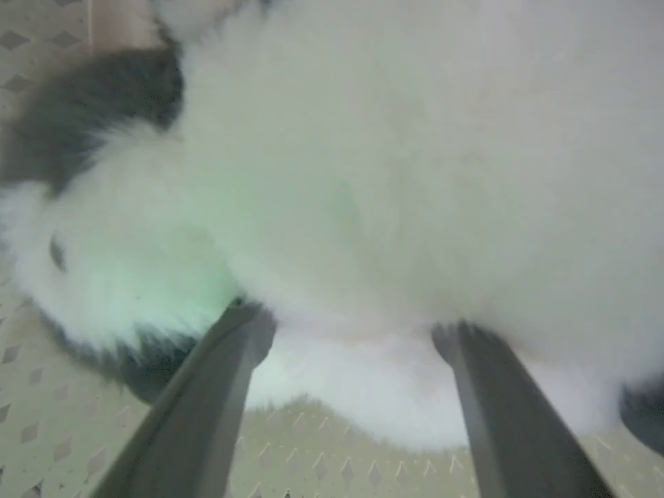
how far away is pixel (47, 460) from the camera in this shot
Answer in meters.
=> 0.127 m or so.
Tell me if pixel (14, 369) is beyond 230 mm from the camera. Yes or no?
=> No
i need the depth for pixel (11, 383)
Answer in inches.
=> That's 5.1 in.
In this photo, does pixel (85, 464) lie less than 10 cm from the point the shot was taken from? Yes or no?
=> No
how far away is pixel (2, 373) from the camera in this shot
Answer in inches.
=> Roughly 5.1 in from the viewpoint.
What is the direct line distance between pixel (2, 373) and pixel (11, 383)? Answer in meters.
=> Around 0.005 m, point to point.
